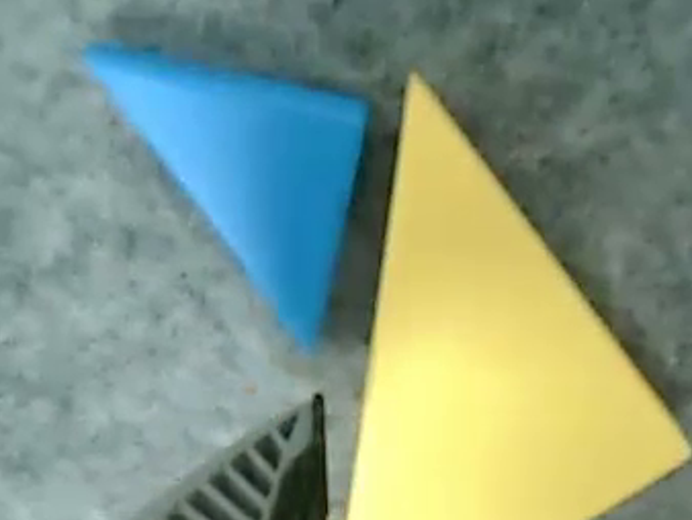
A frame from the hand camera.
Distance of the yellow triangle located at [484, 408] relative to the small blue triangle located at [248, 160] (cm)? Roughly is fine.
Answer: About 5 centimeters.
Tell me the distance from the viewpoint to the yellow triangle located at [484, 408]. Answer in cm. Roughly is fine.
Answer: About 13 centimeters.
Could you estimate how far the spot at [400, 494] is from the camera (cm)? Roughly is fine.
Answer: About 13 centimeters.
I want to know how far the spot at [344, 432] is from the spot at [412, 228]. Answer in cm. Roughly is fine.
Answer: About 4 centimeters.
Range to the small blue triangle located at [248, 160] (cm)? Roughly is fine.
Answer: About 12 centimeters.
